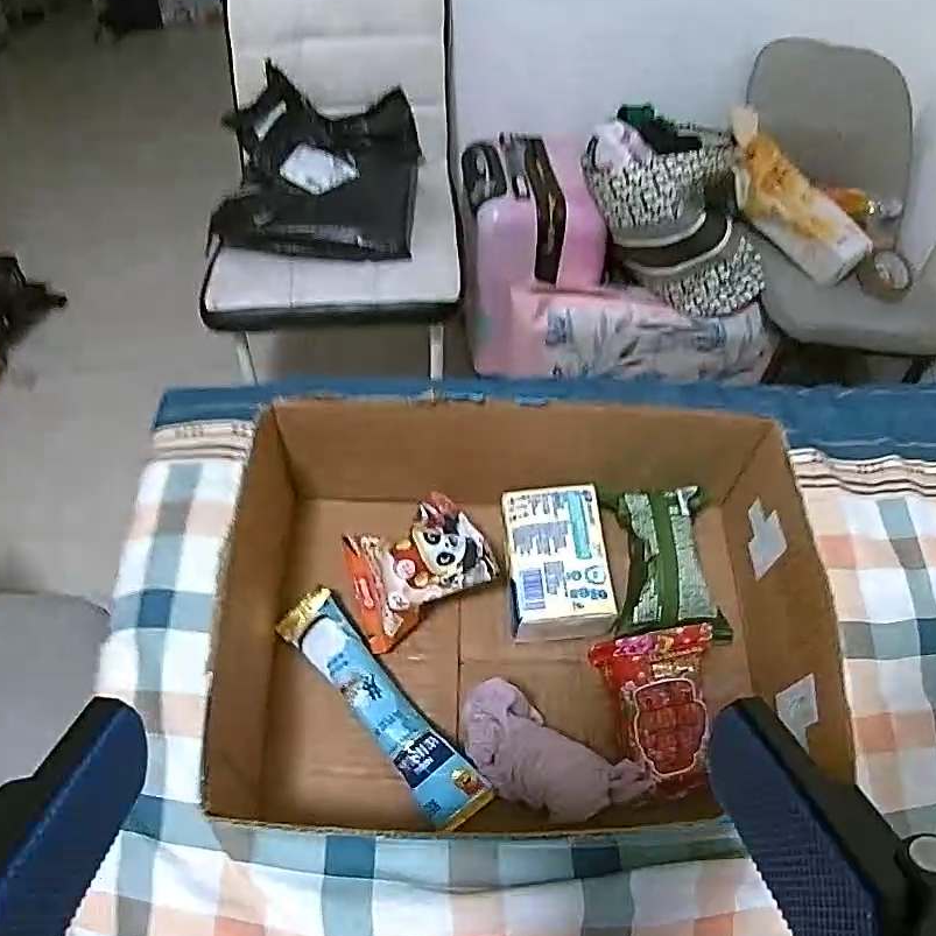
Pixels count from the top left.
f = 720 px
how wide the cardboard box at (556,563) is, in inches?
2.5 inches

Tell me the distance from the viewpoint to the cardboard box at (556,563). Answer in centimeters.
43.6 centimeters

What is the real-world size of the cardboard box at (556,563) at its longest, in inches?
3.8 inches

